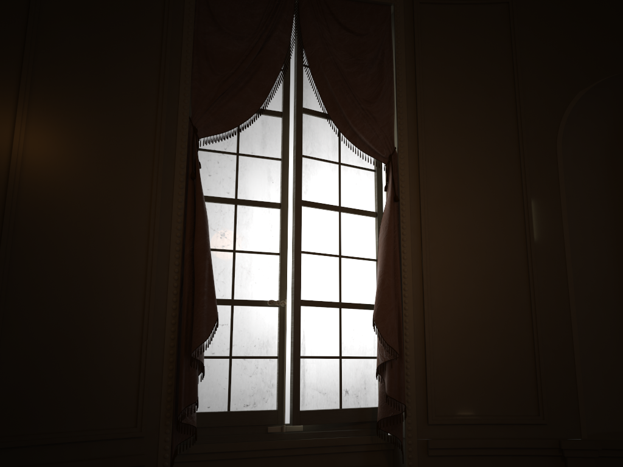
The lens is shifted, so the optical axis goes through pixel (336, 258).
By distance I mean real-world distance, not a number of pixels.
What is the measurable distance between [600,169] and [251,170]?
2.42 meters

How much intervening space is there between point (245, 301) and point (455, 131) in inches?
68.5

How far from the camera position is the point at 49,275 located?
8.19 feet

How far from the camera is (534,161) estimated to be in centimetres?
346

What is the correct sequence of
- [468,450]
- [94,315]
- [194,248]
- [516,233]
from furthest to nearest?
[516,233]
[468,450]
[194,248]
[94,315]

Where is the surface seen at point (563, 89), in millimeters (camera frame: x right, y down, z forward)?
(1485, -1107, 3525)

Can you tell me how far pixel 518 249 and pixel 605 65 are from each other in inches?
52.9

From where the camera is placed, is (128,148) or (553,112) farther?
(553,112)

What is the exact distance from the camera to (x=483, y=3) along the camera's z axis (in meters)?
3.70

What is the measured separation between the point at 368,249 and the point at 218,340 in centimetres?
112

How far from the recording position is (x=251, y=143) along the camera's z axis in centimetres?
342

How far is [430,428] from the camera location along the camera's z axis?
315cm

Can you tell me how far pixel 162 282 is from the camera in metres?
2.81

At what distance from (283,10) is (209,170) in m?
1.14

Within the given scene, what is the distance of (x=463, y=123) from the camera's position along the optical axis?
3538 mm

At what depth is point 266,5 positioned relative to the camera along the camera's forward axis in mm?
3426

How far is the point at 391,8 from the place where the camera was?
3722mm

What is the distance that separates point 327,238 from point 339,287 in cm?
32

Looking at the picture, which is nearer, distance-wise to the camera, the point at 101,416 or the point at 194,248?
the point at 101,416

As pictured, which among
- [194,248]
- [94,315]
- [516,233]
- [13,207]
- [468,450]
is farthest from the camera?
[516,233]

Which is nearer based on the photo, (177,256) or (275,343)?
(177,256)

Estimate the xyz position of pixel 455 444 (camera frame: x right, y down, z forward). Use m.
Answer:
(0.69, 1.07, 3.09)

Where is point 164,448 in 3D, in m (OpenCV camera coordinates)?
(-0.85, 0.94, 2.67)
